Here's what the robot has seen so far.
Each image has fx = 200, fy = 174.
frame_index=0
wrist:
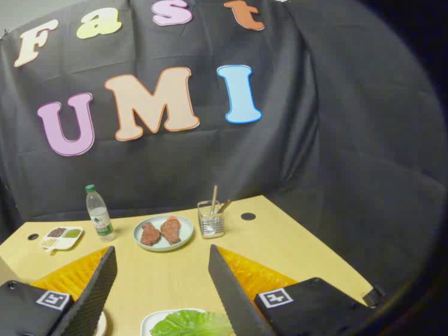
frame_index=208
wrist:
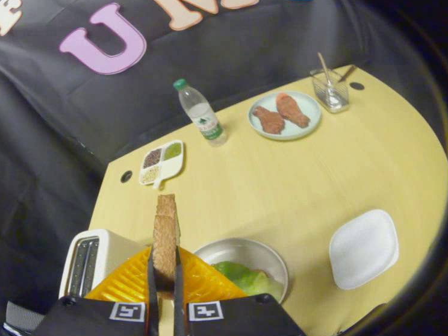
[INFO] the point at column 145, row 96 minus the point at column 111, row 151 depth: -5.3 in
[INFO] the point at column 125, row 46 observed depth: 20.7 in
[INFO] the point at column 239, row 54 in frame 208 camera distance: 25.2 in
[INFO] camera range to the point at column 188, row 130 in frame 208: 28.0 in
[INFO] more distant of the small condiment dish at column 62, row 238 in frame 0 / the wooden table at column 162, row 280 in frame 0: the small condiment dish
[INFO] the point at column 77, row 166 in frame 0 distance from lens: 28.9 in
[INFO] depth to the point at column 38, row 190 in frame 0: 26.1 in
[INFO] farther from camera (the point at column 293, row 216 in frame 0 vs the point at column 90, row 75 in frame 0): the point at column 293, row 216 in frame 0
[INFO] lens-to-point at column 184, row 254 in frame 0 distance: 21.4 in
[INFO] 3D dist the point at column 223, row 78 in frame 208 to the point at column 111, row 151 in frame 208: 25.5 in
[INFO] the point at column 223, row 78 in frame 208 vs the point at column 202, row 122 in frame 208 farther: the point at column 223, row 78 in frame 208
